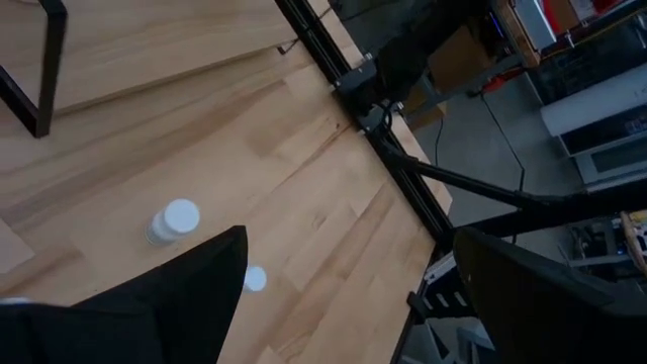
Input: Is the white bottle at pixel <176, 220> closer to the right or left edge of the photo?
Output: left
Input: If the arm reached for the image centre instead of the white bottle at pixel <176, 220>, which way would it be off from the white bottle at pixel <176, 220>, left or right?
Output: right
